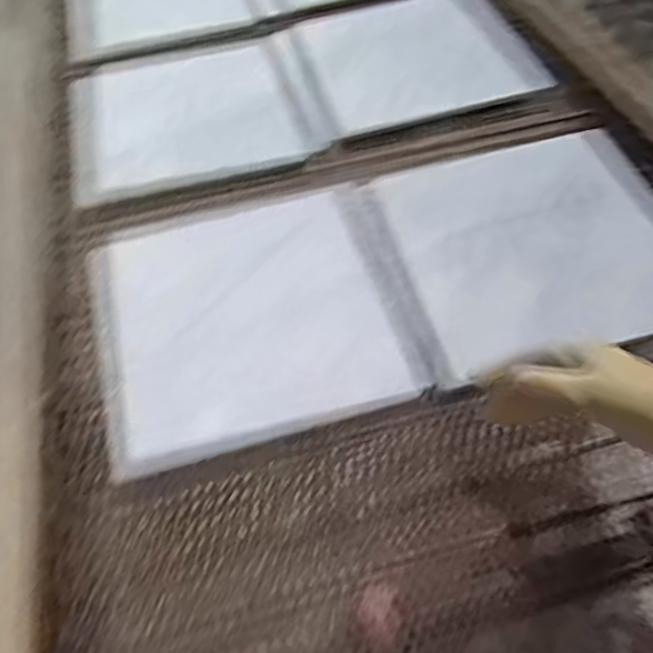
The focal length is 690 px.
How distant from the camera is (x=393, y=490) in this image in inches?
25.01

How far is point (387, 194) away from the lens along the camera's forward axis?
829 millimetres

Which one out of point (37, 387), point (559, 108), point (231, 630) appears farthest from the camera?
point (559, 108)

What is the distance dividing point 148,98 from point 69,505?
621mm

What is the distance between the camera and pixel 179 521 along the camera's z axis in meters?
0.629

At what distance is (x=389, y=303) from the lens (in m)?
0.749

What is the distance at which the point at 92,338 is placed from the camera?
74.8 cm

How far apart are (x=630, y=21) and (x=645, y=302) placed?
5.946 feet

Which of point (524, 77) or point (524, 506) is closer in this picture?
point (524, 506)

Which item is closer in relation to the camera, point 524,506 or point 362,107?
point 524,506

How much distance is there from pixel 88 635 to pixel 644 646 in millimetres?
935

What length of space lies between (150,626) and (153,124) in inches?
27.24

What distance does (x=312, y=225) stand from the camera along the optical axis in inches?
32.09

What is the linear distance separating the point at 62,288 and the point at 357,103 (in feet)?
1.872

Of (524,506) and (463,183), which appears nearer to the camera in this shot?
(524,506)

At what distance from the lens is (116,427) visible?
0.678 m

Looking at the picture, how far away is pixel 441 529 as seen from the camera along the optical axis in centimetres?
61.2

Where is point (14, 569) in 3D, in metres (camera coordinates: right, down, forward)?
(-0.259, 0.202, 0.570)

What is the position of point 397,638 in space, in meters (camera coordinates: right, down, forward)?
(0.055, 0.247, 0.561)

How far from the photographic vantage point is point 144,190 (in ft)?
2.826

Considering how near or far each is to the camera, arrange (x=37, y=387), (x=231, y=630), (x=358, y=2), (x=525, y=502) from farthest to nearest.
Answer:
(x=358, y=2) → (x=37, y=387) → (x=525, y=502) → (x=231, y=630)

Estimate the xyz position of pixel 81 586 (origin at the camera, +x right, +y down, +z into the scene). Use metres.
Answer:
(-0.210, 0.223, 0.590)

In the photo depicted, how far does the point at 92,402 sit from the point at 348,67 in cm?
68.1
